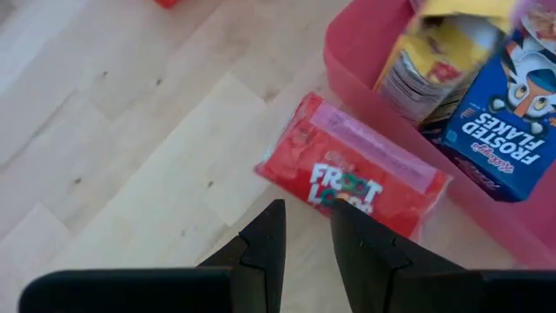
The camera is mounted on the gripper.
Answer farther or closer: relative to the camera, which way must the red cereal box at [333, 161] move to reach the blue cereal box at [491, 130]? farther
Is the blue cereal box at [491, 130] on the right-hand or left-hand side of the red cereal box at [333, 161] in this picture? right
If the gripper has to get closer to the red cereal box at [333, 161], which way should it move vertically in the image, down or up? up
